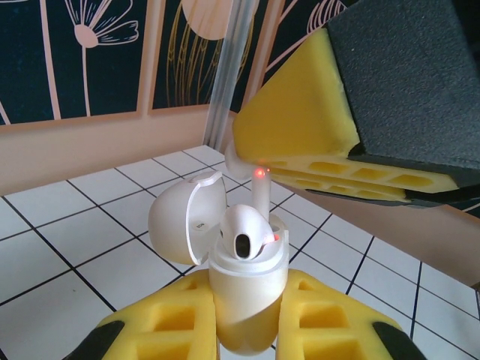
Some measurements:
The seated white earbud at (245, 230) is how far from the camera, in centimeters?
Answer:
About 7.1 centimeters.
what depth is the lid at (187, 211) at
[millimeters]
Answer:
About 74 millimeters.
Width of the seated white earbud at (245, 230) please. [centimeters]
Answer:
About 1.2 centimeters.
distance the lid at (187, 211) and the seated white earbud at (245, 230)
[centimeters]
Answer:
About 1.5 centimeters.
